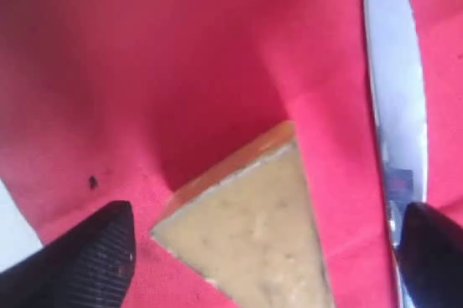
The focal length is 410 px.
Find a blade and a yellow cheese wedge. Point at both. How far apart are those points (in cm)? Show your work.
Blade: at (396, 74), depth: about 13.8 cm
Yellow cheese wedge: at (239, 224), depth: about 11.4 cm
Gap in the image plane: about 6.7 cm
Depth gap = 13.8 - 11.4 = 2.4 cm
Total distance = sqrt(gap in the image plane^2 + depth gap^2) = sqrt(6.7^2 + 2.4^2) = 7.1 cm
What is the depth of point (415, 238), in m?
0.11
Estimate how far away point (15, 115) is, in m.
0.14
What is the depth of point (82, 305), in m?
0.09
